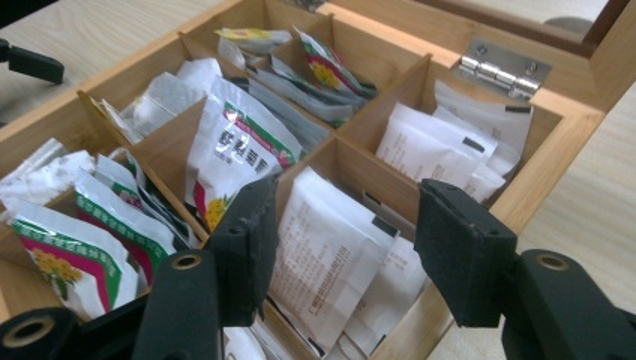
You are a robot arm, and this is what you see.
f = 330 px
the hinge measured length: 37 mm
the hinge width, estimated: 18 mm
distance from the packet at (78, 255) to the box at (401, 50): 181 mm
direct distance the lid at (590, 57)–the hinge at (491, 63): 37 mm
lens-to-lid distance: 132 mm
